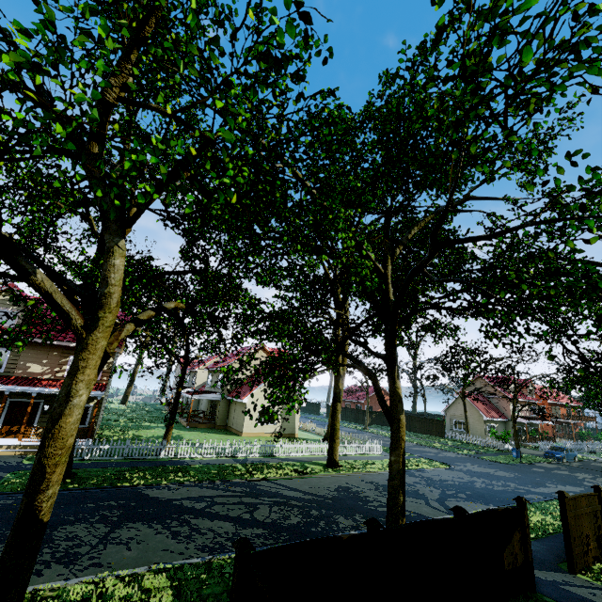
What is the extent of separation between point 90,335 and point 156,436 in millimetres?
21956

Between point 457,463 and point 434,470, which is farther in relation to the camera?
point 457,463

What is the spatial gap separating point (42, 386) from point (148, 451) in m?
7.22

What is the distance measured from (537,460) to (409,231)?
109 ft

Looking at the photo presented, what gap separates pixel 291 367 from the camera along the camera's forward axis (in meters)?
11.2

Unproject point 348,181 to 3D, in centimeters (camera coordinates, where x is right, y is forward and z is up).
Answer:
(144, 911, 363)

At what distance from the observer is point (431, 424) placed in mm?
43906

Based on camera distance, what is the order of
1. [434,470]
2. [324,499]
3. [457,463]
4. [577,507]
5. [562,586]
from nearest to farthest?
[562,586], [577,507], [324,499], [434,470], [457,463]

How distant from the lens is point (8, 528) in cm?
923

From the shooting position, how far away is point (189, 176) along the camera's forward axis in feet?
26.2

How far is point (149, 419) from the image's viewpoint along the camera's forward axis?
3372 centimetres

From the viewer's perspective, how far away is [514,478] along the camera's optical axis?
2236 cm

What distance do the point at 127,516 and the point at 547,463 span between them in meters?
38.2

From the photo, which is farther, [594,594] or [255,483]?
[255,483]

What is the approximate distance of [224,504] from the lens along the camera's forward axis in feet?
41.2

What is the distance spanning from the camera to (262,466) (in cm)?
1892

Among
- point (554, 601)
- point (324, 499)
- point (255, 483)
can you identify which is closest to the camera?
point (554, 601)

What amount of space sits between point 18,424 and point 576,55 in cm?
2750

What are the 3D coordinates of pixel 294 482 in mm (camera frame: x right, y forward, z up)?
(-336, 16562, -9963)

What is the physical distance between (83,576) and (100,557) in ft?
2.64

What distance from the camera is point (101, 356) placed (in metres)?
6.58

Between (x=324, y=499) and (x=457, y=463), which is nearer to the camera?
(x=324, y=499)

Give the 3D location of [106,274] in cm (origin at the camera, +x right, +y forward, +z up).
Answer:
(-441, 684, 61)
